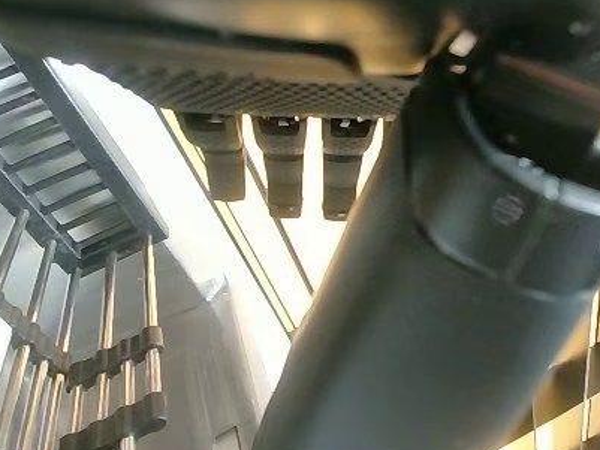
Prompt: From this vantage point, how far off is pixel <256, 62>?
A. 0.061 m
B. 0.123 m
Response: A.

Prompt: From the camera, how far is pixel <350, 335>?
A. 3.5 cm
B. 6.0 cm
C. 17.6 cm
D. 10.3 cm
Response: B.

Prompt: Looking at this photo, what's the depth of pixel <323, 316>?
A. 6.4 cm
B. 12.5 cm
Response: A.

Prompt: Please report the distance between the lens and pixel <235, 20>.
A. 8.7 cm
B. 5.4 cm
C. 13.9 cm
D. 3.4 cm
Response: B.

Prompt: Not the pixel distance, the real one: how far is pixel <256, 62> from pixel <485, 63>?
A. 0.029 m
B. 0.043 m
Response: A.

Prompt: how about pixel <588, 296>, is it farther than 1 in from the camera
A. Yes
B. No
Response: A.

